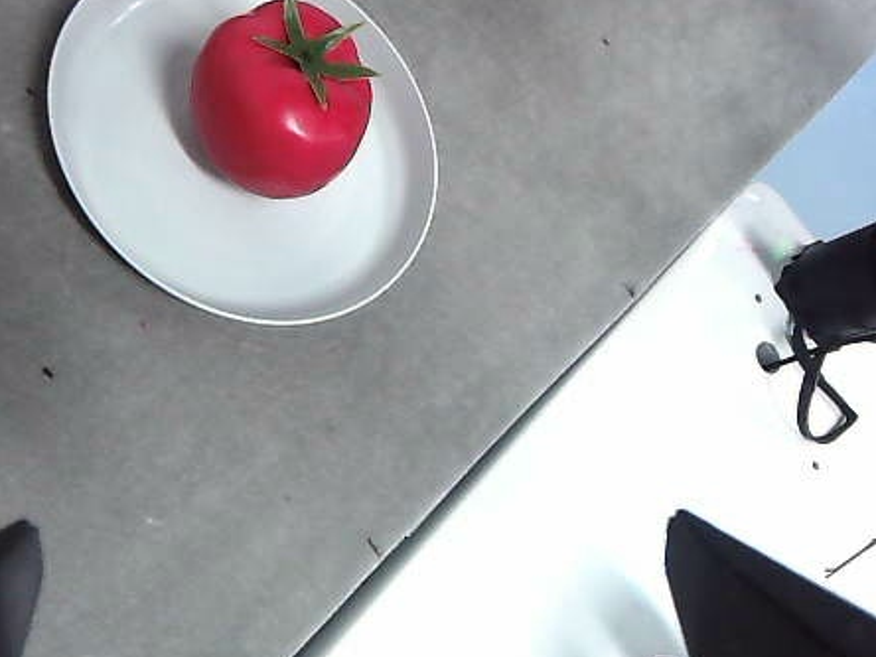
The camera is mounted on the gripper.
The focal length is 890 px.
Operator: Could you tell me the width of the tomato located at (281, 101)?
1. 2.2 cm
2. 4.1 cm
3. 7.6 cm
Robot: 3.
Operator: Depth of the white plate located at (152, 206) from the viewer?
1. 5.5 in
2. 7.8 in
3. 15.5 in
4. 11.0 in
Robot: 3.
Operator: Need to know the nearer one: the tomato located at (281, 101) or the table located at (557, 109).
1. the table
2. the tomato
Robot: 2.
